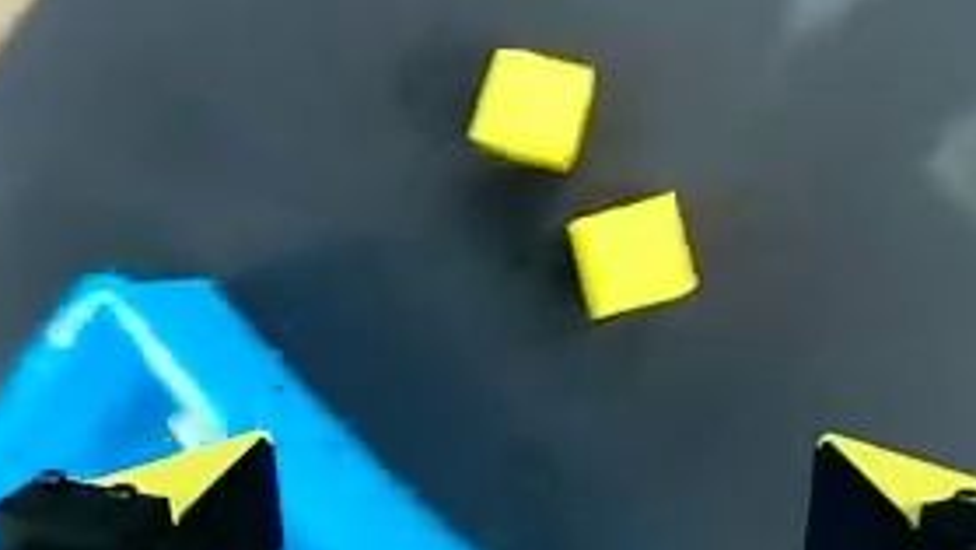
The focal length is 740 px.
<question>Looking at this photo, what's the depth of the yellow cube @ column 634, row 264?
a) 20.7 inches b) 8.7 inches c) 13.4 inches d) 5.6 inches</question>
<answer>b</answer>
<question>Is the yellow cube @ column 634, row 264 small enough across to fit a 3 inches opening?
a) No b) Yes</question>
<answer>b</answer>
